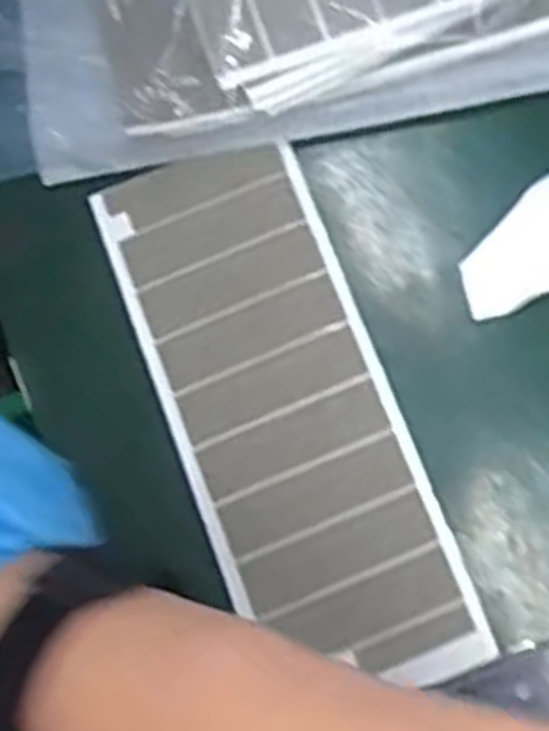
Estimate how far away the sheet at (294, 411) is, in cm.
39.1
